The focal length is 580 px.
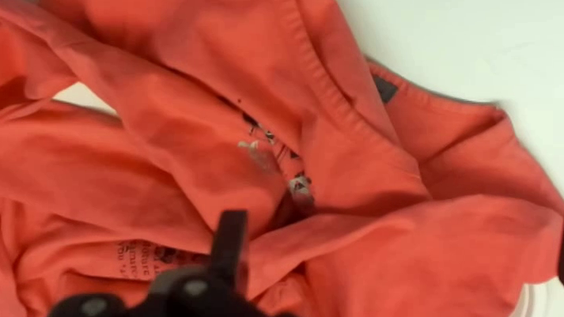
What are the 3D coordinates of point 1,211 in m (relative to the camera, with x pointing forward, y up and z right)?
(0.412, -0.037, -0.198)

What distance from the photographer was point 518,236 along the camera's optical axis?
340mm

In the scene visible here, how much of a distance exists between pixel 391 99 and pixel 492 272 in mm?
119

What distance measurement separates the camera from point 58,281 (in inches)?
17.14

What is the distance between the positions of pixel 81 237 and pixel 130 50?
0.446 ft

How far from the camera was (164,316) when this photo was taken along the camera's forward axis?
0.113 m

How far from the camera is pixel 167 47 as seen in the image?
1.087ft

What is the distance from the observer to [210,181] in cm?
34.3

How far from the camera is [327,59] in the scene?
0.317m

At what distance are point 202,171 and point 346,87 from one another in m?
0.097

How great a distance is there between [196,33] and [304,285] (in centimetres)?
16.5

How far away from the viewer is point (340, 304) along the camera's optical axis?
1.147 ft

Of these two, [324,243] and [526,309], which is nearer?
[324,243]

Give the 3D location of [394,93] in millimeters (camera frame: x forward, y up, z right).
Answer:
(346, 39, 67)

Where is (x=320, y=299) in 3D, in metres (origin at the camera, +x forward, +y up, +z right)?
(0.359, -0.087, 0.024)

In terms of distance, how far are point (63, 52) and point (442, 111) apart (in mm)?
220

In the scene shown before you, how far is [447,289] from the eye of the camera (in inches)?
13.45

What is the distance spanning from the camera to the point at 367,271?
33.4 cm

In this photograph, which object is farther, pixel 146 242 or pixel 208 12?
pixel 146 242

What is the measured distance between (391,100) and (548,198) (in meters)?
0.115

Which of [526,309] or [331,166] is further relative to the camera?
[526,309]
